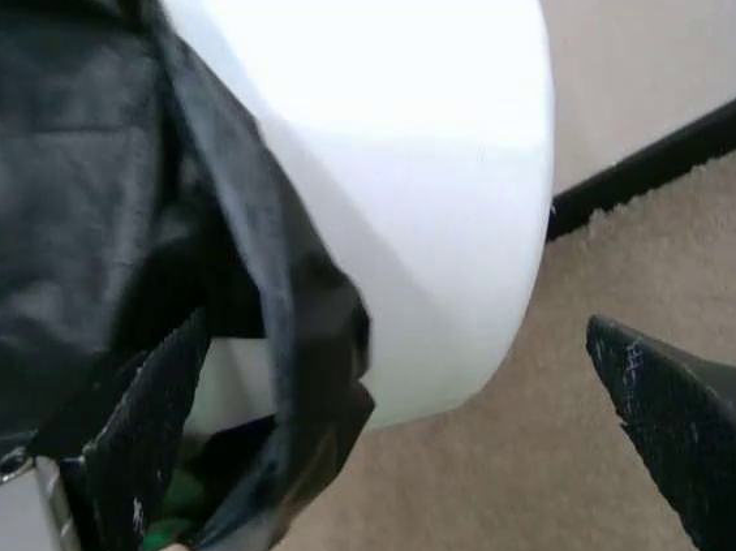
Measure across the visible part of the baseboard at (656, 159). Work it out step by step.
Real size ≈ 4.7 cm
Opposite edges: (649, 146), (668, 181)
Size in the image = √((668 - 649)² + (181 - 146)²) = 40 px
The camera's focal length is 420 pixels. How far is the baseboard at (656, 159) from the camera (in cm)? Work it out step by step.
Depth = focal length · real size / size in the image = 420 · 4.7 / 40 = 49.4 cm
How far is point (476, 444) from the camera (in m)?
0.532
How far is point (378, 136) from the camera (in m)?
0.121
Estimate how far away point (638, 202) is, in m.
0.533
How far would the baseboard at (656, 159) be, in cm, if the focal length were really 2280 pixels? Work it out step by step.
Depth = focal length · real size / size in the image = 2280 · 4.7 / 40 = 267.9 cm
